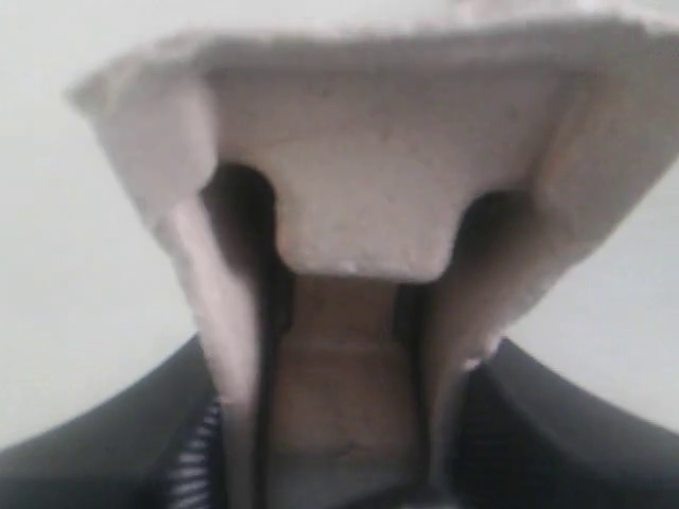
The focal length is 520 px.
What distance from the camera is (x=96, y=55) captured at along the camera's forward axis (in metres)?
0.360

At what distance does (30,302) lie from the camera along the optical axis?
0.362 meters

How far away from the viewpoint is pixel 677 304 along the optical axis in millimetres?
331

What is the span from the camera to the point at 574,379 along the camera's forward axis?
1.103ft

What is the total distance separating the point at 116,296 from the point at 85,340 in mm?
36

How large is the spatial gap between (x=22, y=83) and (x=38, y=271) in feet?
0.429

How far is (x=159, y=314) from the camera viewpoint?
0.357 meters

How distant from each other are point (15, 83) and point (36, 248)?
115 millimetres

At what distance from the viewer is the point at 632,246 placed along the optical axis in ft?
1.092

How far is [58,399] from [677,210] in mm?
424

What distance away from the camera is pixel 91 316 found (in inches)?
14.15

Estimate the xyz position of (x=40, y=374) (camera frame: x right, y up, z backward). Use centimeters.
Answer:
(-20.3, -9.9, -36.1)

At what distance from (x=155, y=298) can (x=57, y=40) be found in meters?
0.189

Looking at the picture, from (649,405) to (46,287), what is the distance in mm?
403

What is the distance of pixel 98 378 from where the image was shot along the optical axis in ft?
1.174

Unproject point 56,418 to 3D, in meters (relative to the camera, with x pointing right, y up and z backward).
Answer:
(-0.192, -0.128, -0.360)

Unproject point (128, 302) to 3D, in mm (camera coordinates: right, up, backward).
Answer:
(-143, -49, -359)

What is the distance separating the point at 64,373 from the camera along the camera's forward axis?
1.181ft
